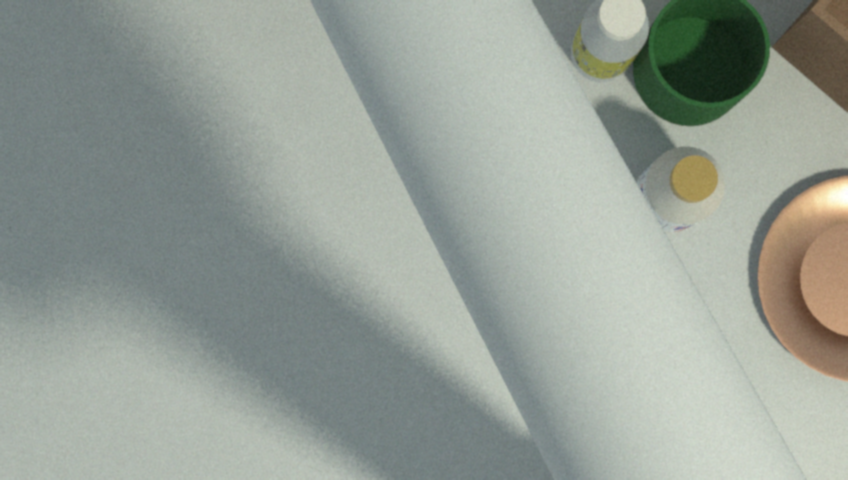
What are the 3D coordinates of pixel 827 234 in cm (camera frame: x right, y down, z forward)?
(29.1, -0.4, 116.5)

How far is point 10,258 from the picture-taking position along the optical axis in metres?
1.166

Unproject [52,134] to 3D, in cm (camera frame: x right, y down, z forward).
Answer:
(-27.0, -7.7, 117.4)

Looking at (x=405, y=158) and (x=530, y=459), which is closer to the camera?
(x=405, y=158)

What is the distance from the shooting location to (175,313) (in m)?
1.163

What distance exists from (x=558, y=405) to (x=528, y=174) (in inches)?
3.20

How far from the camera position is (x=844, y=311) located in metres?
1.161

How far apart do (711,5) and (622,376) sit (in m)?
0.652

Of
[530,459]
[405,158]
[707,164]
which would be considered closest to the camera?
[405,158]

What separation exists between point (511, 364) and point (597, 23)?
553 millimetres

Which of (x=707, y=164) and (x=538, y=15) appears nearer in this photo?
(x=538, y=15)

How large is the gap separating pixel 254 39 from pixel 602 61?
0.258 meters

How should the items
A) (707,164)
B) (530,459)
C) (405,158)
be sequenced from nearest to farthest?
1. (405,158)
2. (707,164)
3. (530,459)

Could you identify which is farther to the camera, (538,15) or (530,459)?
(530,459)

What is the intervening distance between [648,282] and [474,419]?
620mm

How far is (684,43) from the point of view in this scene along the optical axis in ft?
3.862

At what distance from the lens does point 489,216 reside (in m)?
0.565

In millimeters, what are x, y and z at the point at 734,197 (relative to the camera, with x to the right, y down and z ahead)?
(225, -31, 1172)

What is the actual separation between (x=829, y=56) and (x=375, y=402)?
399 mm

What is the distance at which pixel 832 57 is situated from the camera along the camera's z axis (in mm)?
1105

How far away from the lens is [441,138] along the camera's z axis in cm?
57.9

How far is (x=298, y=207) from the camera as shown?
1.170 m

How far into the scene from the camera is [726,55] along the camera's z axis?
1.176m
